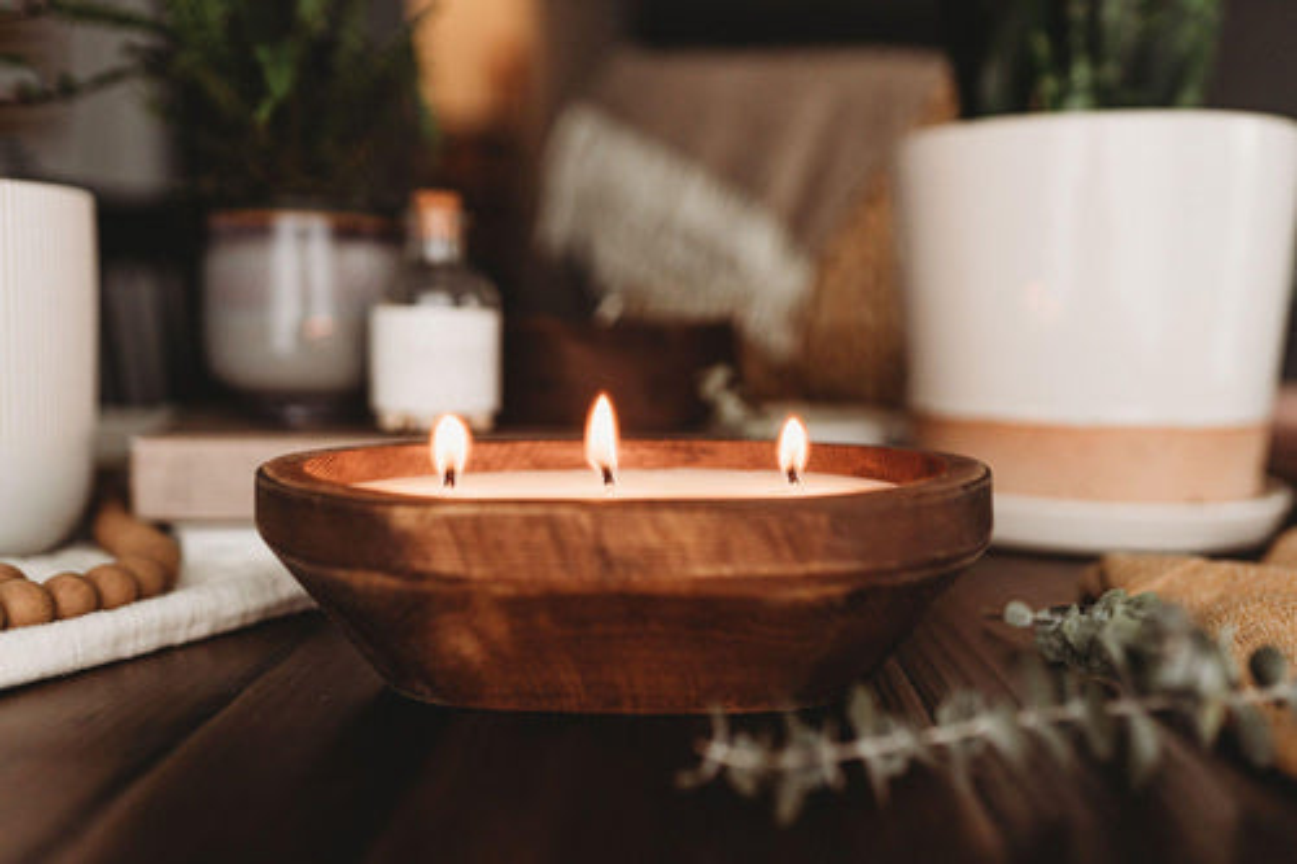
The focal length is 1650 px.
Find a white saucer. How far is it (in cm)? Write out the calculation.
Pixel: (1140, 525)
Opposite edges: (997, 528), (1282, 520)
Span in pixels = √((1282 − 997)² + (528 − 520)²) = 285 px
Actual span ≈ 13.9 cm
Distance = focal length × actual span ÷ span in pixels = 1650 × 13.9 ÷ 285 = 80.5 cm
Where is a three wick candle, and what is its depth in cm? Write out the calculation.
Pixel: (610, 473)
Opposite edges: (356, 483), (891, 483)
Span in pixels = 891 − 356 = 535 px
Actual span ≈ 19.5 cm
Distance = focal length × actual span ÷ span in pixels = 1650 × 19.5 ÷ 535 = 60.1 cm
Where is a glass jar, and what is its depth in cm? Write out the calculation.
Pixel: (437, 328)
Opposite edges: (426, 429), (439, 190)
Span in pixels = √((439 − 426)² + (429 − 190)²) = 239 px
Actual span ≈ 12.1 cm
Distance = focal length × actual span ÷ span in pixels = 1650 × 12.1 ÷ 239 = 83.5 cm
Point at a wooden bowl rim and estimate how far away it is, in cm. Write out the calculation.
Pixel: (885, 496)
Opposite edges: (258, 481), (989, 476)
Span in pixels = √((989 − 258)² + (481 − 476)²) = 731 px
Actual span ≈ 23.8 cm
Distance = focal length × actual span ÷ span in pixels = 1650 × 23.8 ÷ 731 = 53.7 cm
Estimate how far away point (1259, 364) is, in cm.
82.7
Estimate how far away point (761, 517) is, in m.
0.491
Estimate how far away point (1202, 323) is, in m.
0.801
